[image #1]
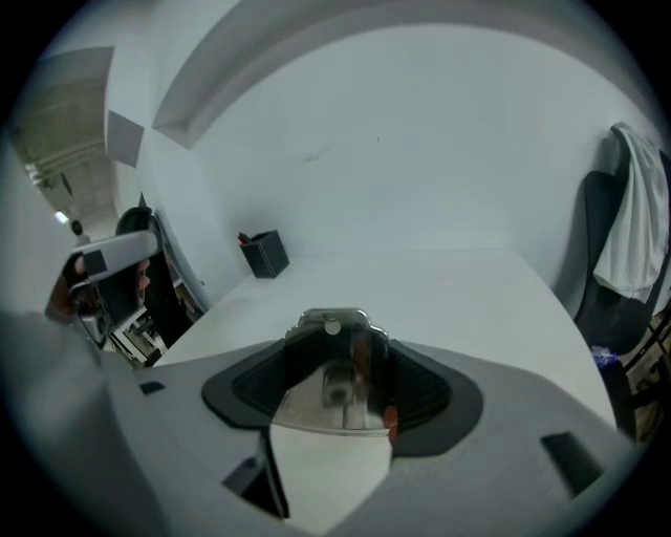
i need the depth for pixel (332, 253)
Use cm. 50.9 cm
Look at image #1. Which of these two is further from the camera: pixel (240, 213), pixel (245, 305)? pixel (240, 213)
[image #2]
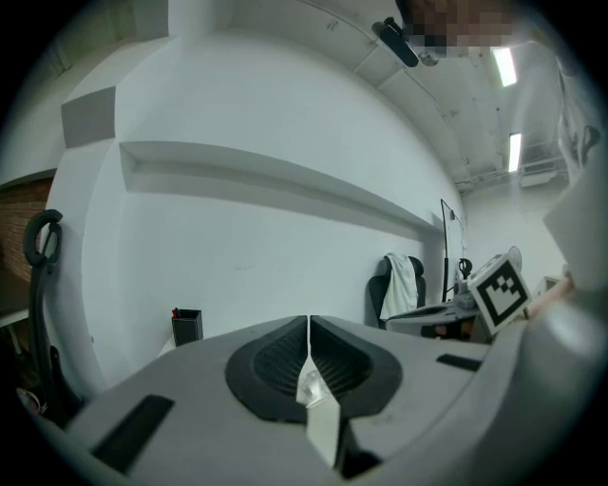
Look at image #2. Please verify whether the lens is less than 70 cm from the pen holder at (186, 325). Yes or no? yes
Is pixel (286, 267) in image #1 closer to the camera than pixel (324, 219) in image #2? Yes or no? yes
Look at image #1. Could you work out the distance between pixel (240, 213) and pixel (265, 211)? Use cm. 14.1 cm
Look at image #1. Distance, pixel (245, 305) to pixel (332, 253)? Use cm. 30.0 cm
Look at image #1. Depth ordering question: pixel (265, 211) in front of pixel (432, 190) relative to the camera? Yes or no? no
